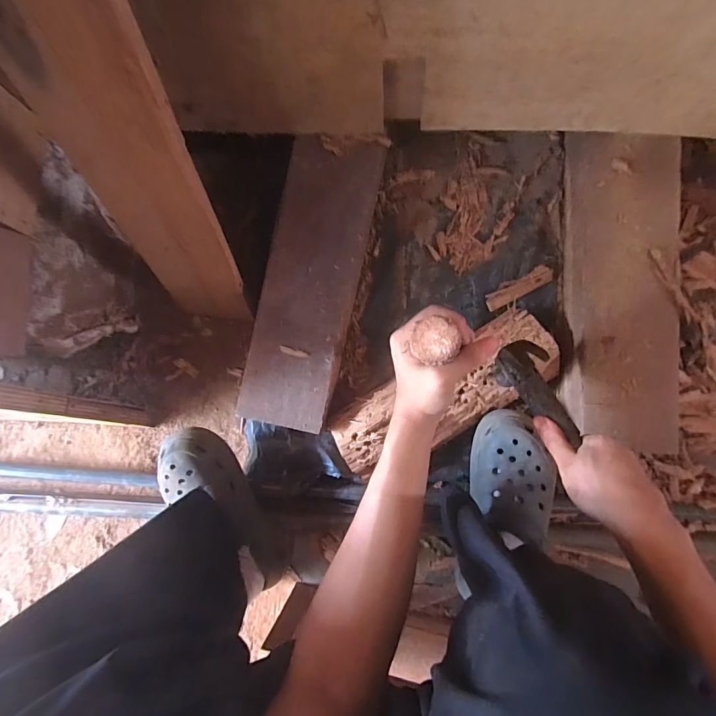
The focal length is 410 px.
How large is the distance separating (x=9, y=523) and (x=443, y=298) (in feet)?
2.561

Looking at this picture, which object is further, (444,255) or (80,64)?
(444,255)

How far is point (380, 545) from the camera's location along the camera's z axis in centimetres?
32.7

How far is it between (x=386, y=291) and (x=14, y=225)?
0.475 metres

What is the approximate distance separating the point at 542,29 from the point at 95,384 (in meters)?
0.734

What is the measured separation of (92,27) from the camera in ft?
0.918

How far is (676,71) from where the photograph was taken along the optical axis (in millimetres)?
420

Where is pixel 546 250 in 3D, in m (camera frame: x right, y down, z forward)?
(0.263, -0.150, 0.576)

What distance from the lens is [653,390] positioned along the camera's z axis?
0.504m

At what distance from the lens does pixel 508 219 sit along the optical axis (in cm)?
58.0

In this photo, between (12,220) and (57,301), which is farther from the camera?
(57,301)

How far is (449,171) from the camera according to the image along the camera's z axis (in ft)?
1.940

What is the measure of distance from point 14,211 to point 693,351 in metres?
0.892

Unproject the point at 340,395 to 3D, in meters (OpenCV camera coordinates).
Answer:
(-0.024, 0.052, 0.578)

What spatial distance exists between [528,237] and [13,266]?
65.8 centimetres

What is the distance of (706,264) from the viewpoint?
56.9cm

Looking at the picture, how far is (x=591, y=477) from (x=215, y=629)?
36.4cm

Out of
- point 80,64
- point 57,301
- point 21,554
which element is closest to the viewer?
point 80,64

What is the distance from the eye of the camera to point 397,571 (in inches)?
12.75

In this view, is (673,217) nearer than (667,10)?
No

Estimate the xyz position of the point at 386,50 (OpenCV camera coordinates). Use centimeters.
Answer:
(2.9, -30.7, 41.1)

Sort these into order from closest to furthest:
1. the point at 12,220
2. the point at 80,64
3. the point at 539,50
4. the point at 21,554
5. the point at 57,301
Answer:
the point at 80,64, the point at 539,50, the point at 12,220, the point at 57,301, the point at 21,554

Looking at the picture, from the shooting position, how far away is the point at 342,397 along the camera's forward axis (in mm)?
576
